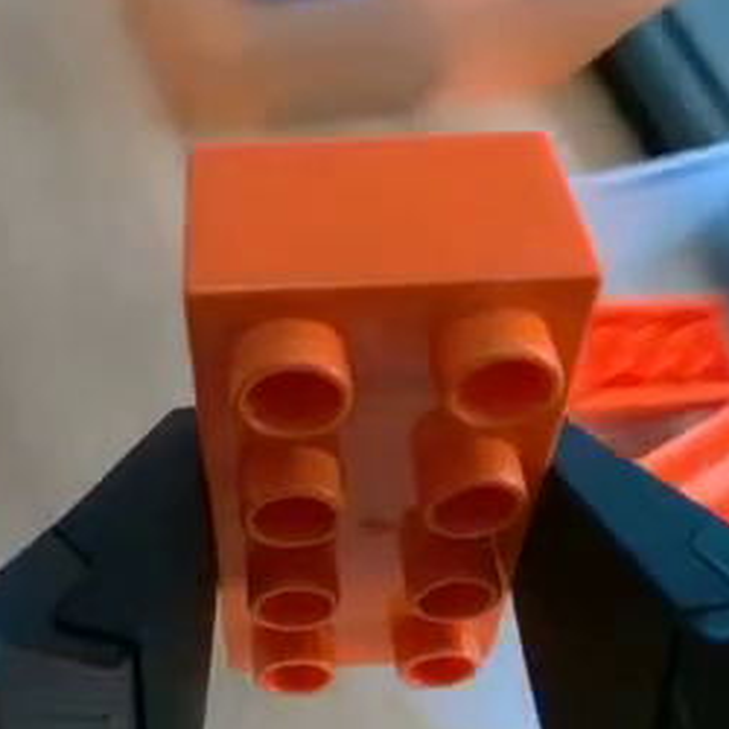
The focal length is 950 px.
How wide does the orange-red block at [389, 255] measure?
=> 29 mm
